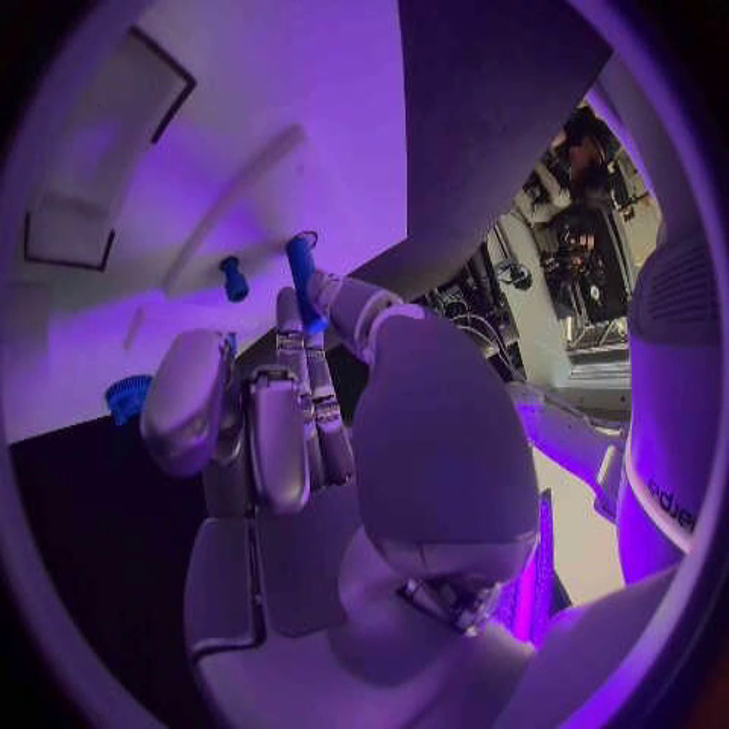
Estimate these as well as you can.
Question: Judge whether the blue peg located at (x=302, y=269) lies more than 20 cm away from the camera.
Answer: no

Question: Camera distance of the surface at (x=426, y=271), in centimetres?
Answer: 37.4 cm

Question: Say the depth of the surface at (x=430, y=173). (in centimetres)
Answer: 13.1 cm

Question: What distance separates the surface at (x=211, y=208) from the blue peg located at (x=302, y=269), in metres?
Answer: 0.059 m

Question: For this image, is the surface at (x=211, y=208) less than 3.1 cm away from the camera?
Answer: no

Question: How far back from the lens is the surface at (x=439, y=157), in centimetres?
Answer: 11.7 cm

